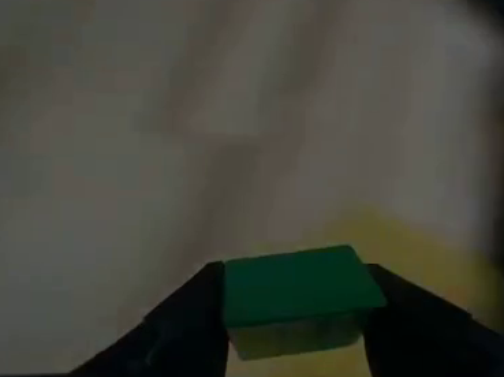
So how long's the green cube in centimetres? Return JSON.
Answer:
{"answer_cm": 3.2}
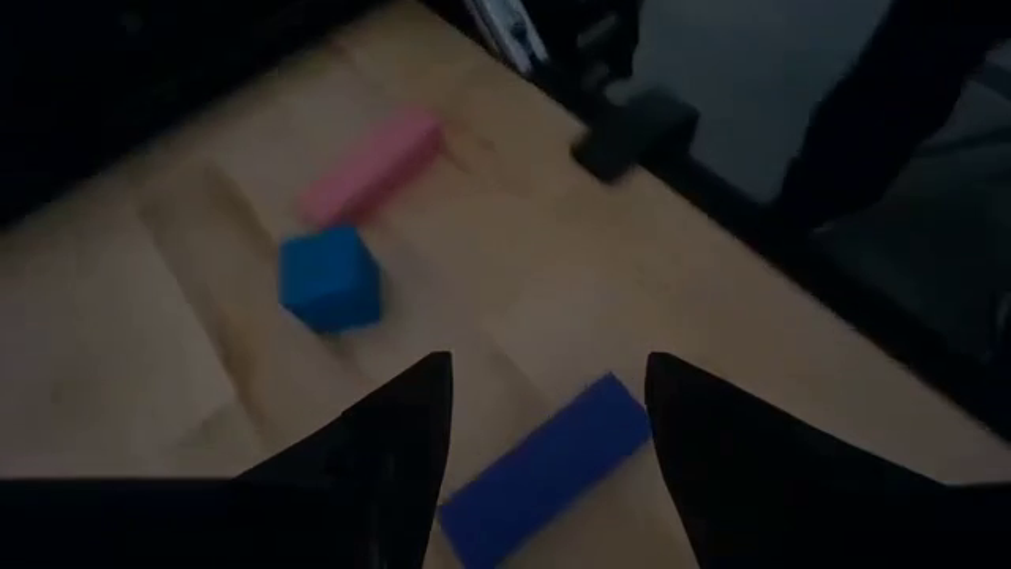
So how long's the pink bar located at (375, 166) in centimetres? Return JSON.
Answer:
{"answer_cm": 7.8}
